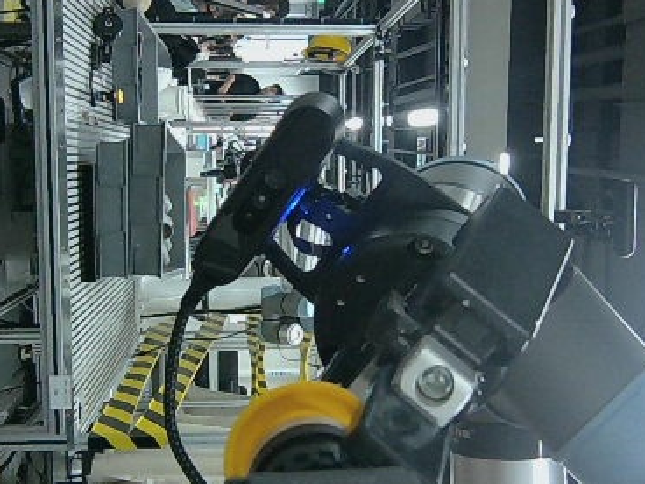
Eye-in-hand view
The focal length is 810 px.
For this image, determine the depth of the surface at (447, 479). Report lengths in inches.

8.6 inches

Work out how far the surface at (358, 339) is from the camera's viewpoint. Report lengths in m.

0.280 meters

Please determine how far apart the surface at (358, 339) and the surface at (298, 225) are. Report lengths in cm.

8.0 centimeters

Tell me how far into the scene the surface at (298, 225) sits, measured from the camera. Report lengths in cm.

34.6 centimeters

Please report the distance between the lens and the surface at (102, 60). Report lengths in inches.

88.0 inches

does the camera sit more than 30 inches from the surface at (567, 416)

nope

